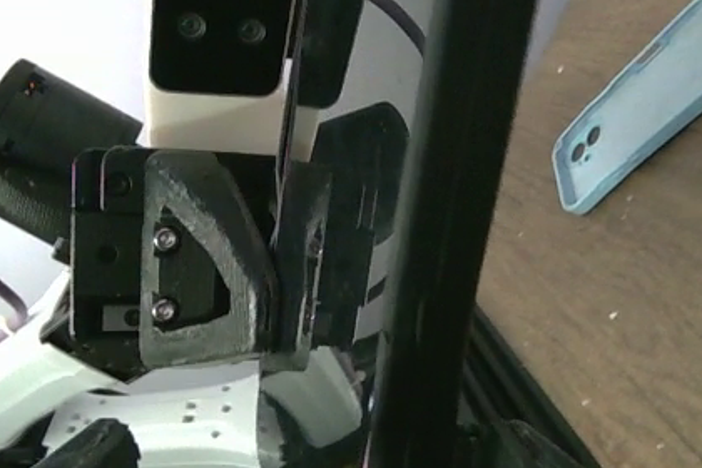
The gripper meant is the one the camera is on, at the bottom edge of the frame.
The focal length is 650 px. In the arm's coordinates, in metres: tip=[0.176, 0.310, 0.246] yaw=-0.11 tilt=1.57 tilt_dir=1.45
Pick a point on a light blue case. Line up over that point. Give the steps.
Light blue case: pixel (701, 55)
Spot straight below the gripper: right of the picture
Offset right in the picture ≈ 0.101 m (as if seen from straight overhead; perspective puts the point's pixel left of the landing spot)
Offset up in the picture ≈ 0.330 m
Picture right, in the arm's axes = (cos(yaw), sin(yaw)) = (cos(-0.11), sin(-0.11)) = (0.994, -0.110)
Picture up, in the arm's axes = (-sin(yaw), cos(yaw)) = (0.110, 0.994)
Move = offset right · picture right + offset up · picture up = 0.101 · (0.994, -0.110) + 0.330 · (0.110, 0.994) = (0.137, 0.317) m
Target = tip + move = (0.176, 0.310) + (0.137, 0.317) = (0.313, 0.627) m
Distance to move = √(0.137² + 0.317²) = 0.345 m
Lined up before the move (within 0.02 m)? 0.345 ≥ 0.02, so no
